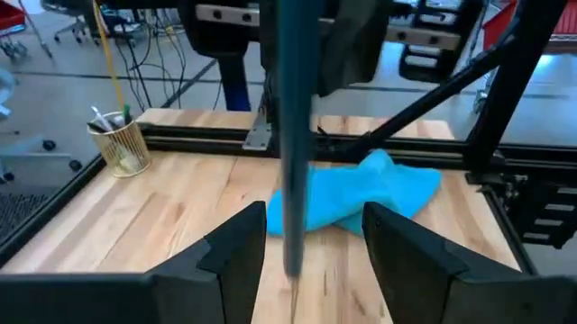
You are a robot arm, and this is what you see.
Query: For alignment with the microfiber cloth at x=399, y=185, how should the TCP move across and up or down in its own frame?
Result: right 6.8 inches / down 5.7 inches
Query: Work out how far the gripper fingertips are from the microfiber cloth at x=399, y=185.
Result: 16.6 inches
